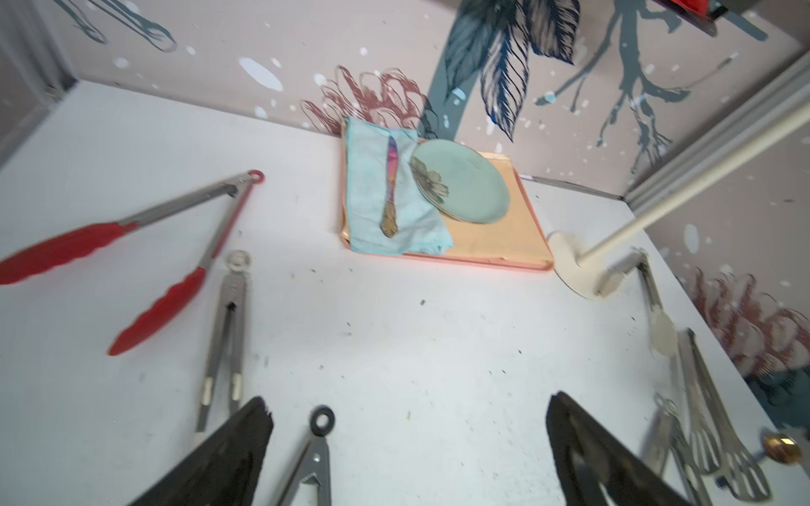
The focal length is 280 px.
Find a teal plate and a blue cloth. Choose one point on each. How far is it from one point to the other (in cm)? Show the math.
Teal plate: pixel (460, 181), depth ≈ 53.6 cm
Blue cloth: pixel (423, 236), depth ≈ 40.0 cm
Offset across the image ≈ 12.8 cm
Depth offset = 53.6 - 40.0 = 13.6 cm
Straight-line distance = sqrt(offset across the image^2 + depth offset^2) = sqrt(12.8^2 + 13.6^2) = 18.7 cm
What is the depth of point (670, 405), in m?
0.437
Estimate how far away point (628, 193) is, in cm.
80.5
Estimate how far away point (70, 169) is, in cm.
32.4
